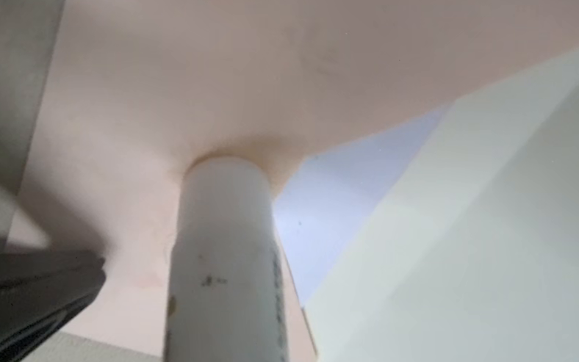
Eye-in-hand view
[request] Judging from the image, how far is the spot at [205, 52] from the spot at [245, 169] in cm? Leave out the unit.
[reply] 2.9
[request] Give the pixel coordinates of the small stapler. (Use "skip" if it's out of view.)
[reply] skip
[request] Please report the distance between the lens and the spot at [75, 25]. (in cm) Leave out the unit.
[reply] 9.5
